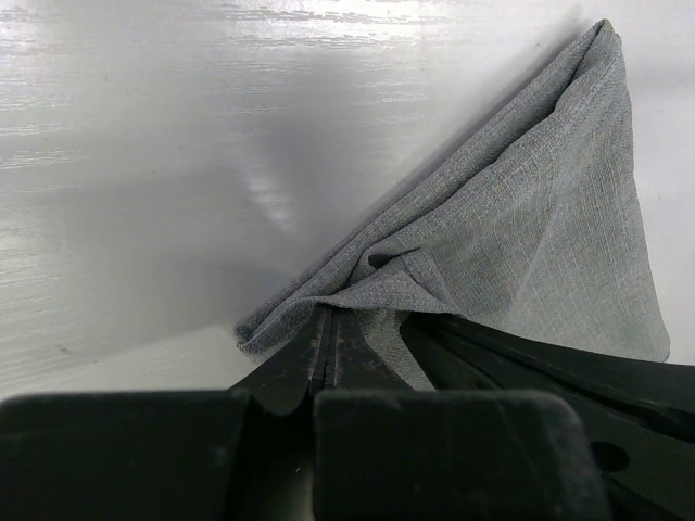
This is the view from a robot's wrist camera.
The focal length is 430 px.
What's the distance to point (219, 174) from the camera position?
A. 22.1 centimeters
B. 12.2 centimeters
B
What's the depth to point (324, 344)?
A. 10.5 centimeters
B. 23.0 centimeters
A
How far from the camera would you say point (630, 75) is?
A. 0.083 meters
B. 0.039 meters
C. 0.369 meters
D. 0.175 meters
D
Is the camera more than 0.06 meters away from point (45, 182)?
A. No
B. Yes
B
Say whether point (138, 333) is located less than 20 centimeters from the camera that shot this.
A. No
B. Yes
B
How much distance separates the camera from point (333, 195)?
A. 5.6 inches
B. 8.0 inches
A
